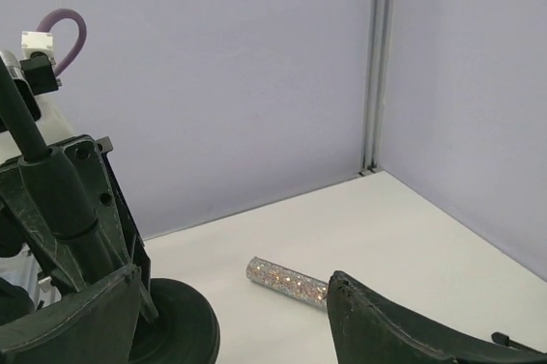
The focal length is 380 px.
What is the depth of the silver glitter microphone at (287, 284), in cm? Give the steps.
True span: about 3.9 cm
Endpoints: (284, 294), (292, 271)
Apparent span = sqrt((292 - 284)^2 + (294 - 271)^2) = 24 px
Depth = focal length * true span / apparent span = 380 * 3.9 / 24 = 61.8 cm
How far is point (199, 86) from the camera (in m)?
0.717
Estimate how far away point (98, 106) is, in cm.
68.2
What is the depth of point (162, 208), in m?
0.836
